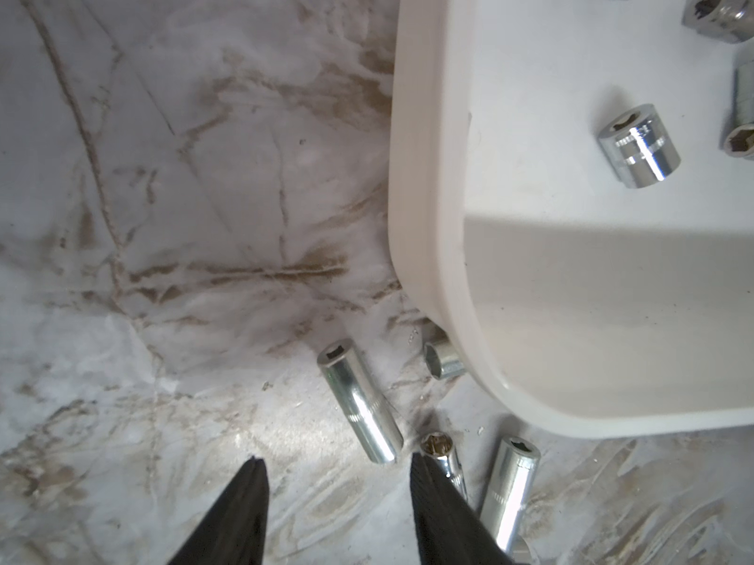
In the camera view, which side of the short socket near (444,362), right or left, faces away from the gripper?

right

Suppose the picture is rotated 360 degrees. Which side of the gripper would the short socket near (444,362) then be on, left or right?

right

